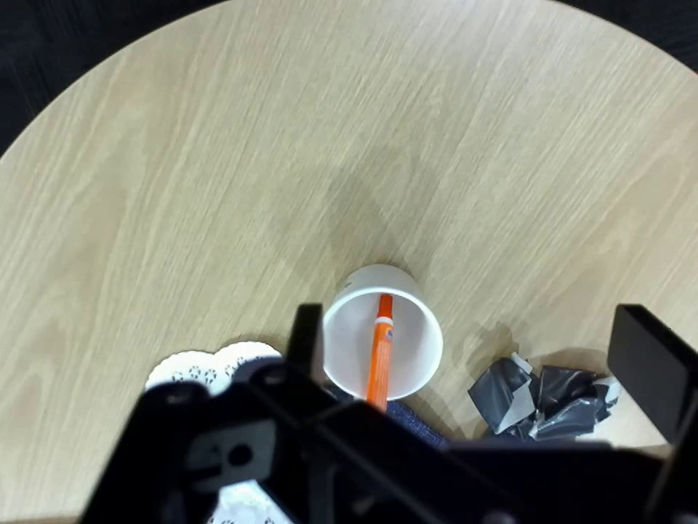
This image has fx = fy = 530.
[request] Estimate, in the real 3D scene, the distance from pixel (x=464, y=207) to pixel (x=652, y=443).
[reply] 31.9 centimeters
[request] How much distance separates the camera from pixel (x=464, y=207)?
[reply] 45.5 centimeters
[request] Does pixel (x=396, y=215) sit beyond the 100 centimeters mark from the camera? Answer yes or no.
[reply] no
[request] How far away from the viewer does pixel (x=89, y=135) sit?
[reply] 43.8 centimeters
[request] what is distance of pixel (x=652, y=443) to the camera
[reply] 53.0 centimeters
